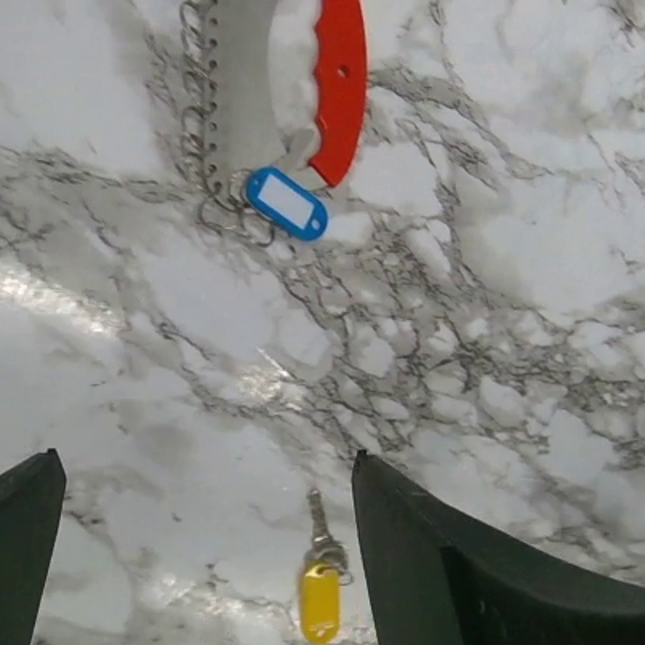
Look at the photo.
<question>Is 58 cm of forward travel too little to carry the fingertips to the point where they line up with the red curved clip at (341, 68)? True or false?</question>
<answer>false</answer>
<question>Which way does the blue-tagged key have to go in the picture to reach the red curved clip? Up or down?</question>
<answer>up</answer>
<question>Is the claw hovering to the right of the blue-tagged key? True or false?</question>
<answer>false</answer>
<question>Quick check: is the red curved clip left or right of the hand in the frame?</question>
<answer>right</answer>
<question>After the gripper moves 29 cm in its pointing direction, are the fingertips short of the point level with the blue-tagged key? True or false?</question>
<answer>false</answer>
